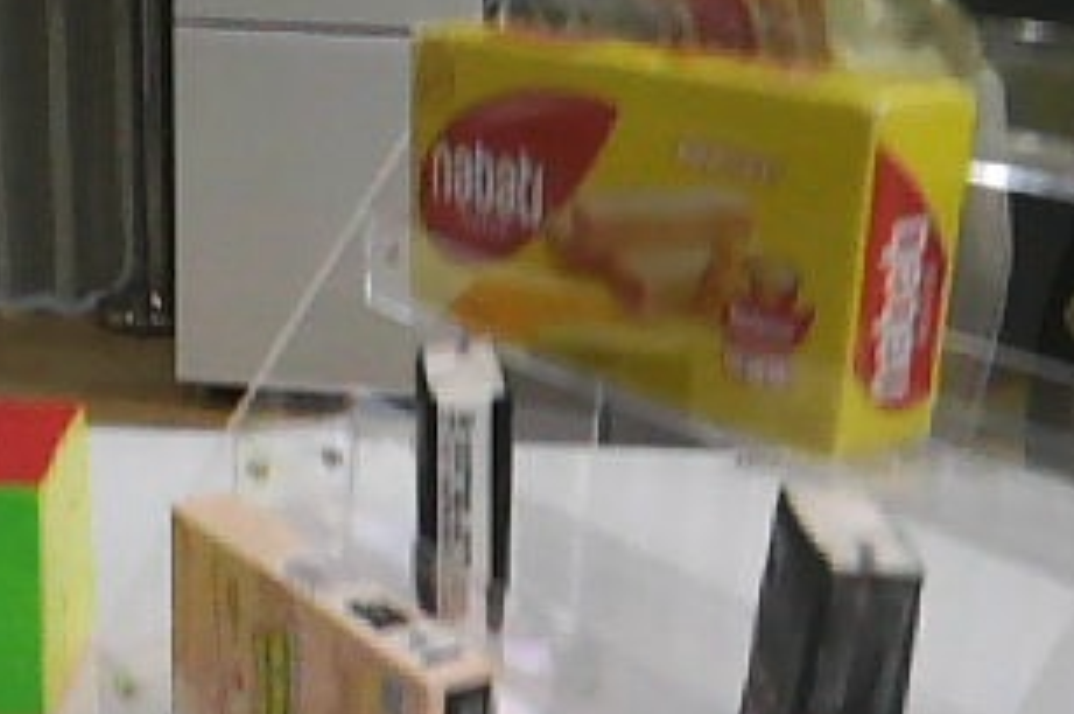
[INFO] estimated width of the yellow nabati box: 9.4 cm
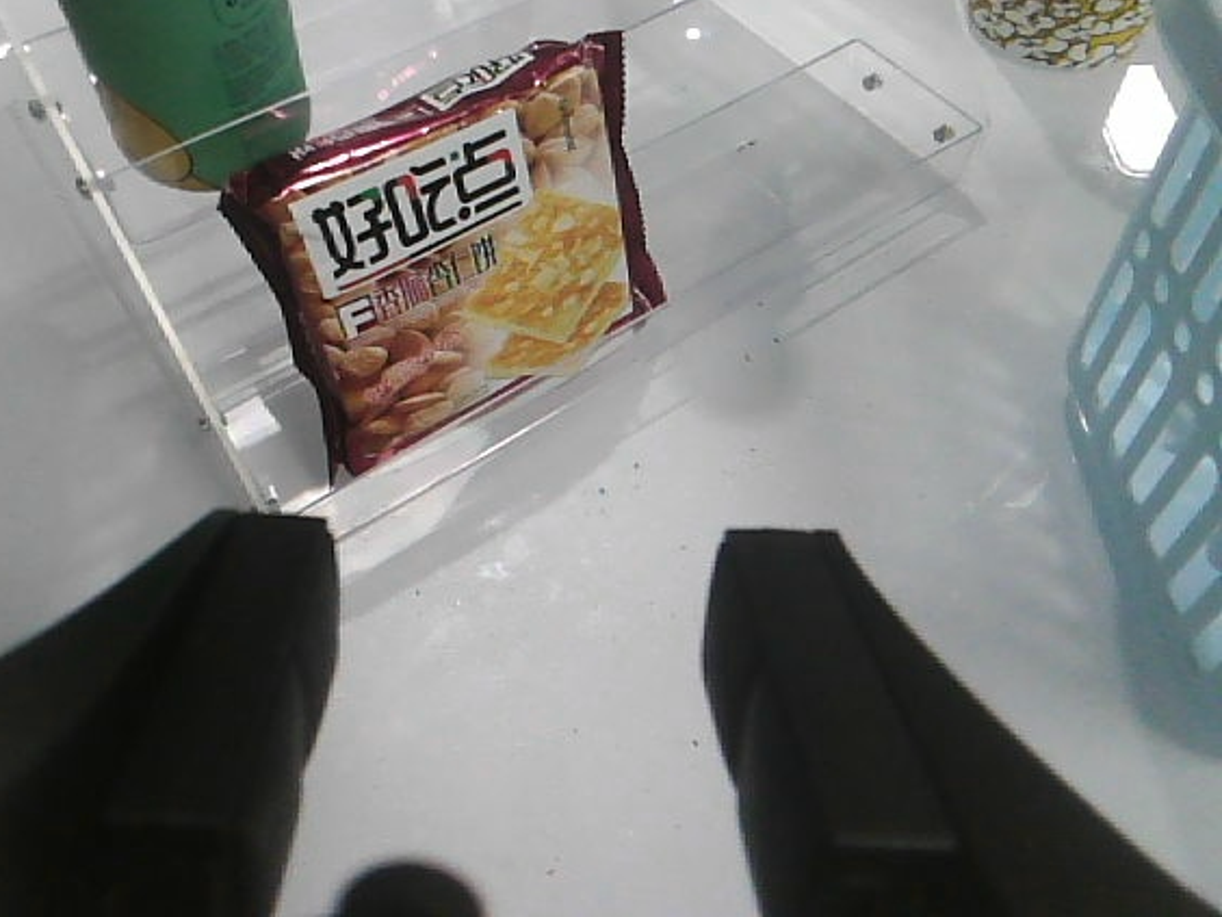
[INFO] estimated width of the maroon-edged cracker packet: 13.7 cm
